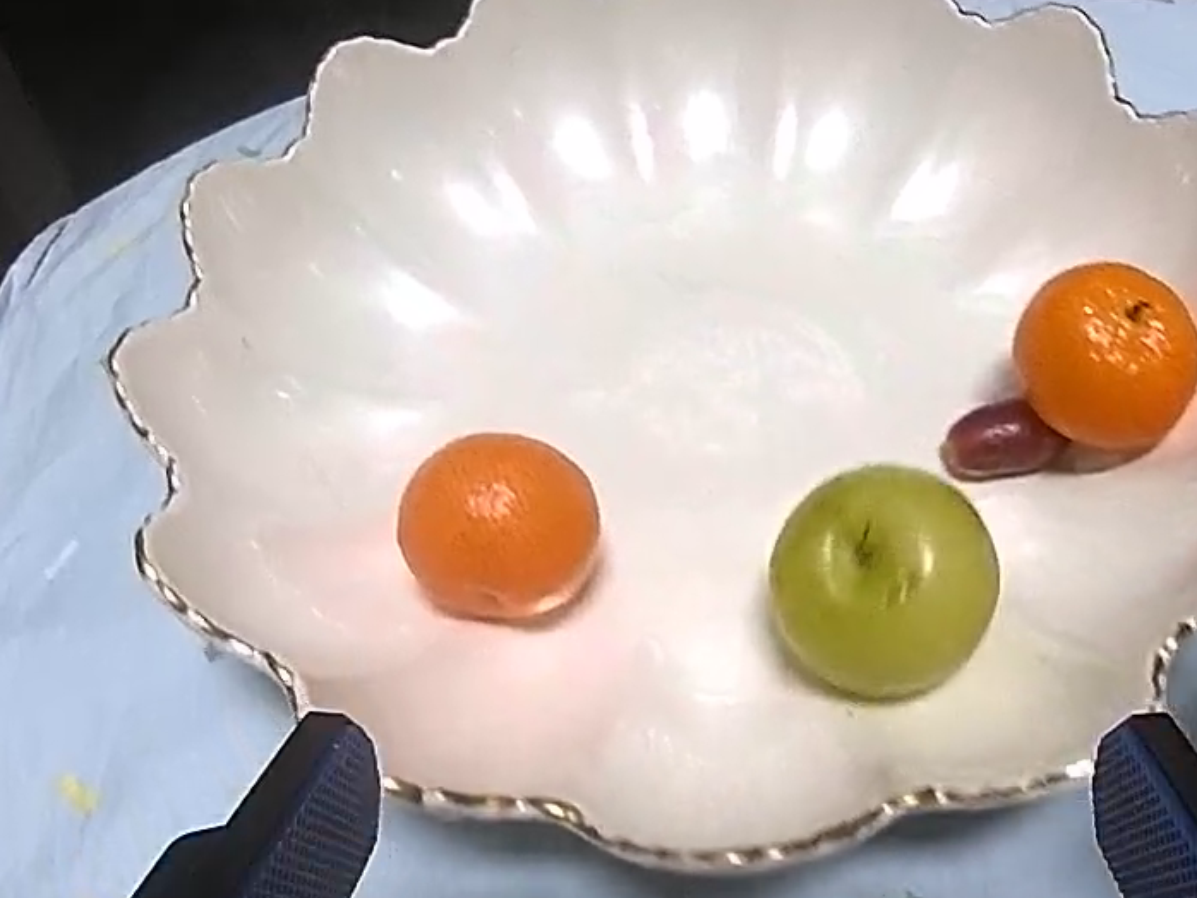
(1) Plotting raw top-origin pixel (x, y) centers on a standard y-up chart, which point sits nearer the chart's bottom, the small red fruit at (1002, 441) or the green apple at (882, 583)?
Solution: The small red fruit
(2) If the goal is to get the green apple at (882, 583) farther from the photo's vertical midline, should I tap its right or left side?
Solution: Left
